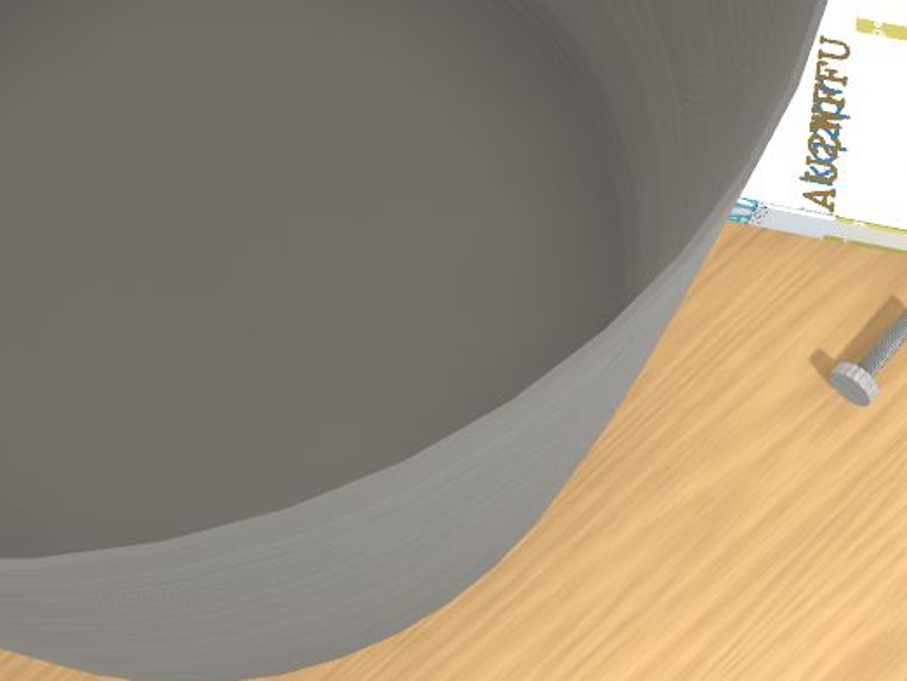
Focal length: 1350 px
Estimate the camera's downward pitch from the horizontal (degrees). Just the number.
71
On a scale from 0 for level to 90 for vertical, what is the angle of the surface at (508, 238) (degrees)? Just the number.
0
